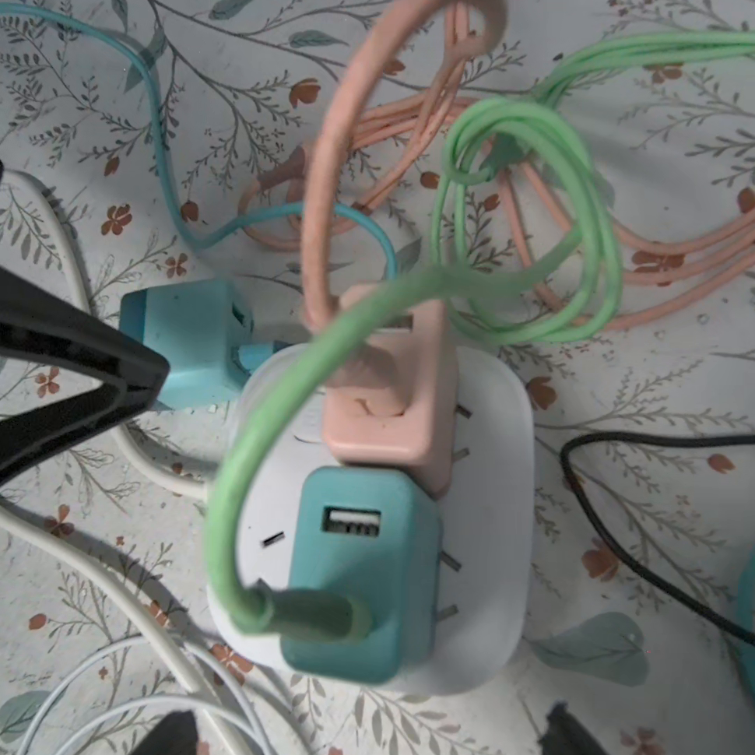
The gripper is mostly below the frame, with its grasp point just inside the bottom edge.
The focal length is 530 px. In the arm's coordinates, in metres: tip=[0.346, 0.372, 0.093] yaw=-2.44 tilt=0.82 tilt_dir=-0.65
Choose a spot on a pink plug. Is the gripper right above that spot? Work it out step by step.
Pink plug: pixel (396, 398)
Where the gripper would land: (420, 692)
Error right in the picture ≈ 0.008 m, after correcting for the viewing angle (in raw pixels, the point is left of the landing spot)
Error up in the picture ≈ 0.060 m
Picture right, in the arm's axes = (cos(yaw), sin(yaw)) = (cos(-2.44), sin(-2.44)) = (-0.764, -0.645)
Picture up, in the arm's axes = (-sin(yaw), cos(yaw)) = (0.645, -0.764)
Move = error right × picture right + error up × picture up = 0.008 × (-0.764, -0.645) + 0.060 × (0.645, -0.764) = (0.033, -0.051) m
Goal = tip + move = (0.346, 0.372) + (0.033, -0.051) = (0.379, 0.321) m
Length of the move = √(0.033² + (-0.051)²) = 0.061 m
Lined up (within 0.02 m)? 0.061 ≥ 0.02, so no
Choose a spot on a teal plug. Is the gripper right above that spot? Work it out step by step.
Teal plug: pixel (359, 570)
Where the gripper would land: (420, 692)
Error right in the picture ≈ -0.002 m
Error up in the picture ≈ 0.029 m
Picture right, in the arm's axes = (cos(yaw), sin(yaw)) = (cos(-2.44), sin(-2.44)) = (-0.764, -0.645)
Picture up, in the arm's axes = (-sin(yaw), cos(yaw)) = (0.645, -0.764)
Move = error right × picture right + error up × picture up = -0.002 × (-0.764, -0.645) + 0.029 × (0.645, -0.764) = (0.020, -0.021) m
Goal = tip + move = (0.346, 0.372) + (0.020, -0.021) = (0.366, 0.351) m
Length of the move = √(0.020² + (-0.021)²) = 0.029 m
Lined up (within 0.02 m)? 0.029 ≥ 0.02, so no
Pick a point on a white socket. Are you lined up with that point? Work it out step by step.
White socket: pixel (496, 440)
Where the gripper would land: (420, 692)
Error right in the picture ≈ 0.030 m
Error up in the picture ≈ 0.068 m
Picture right, in the arm's axes = (cos(yaw), sin(yaw)) = (cos(-2.44), sin(-2.44)) = (-0.764, -0.645)
Picture up, in the arm's axes = (-sin(yaw), cos(yaw)) = (0.645, -0.764)
Move = error right × picture right + error up × picture up = 0.030 × (-0.764, -0.645) + 0.068 × (0.645, -0.764) = (0.021, -0.071) m
Goal = tip + move = (0.346, 0.372) + (0.021, -0.071) = (0.367, 0.301) m
Length of the move = √(0.021² + (-0.071)²) = 0.074 m
Lined up (within 0.02 m)? 0.074 ≥ 0.02, so no
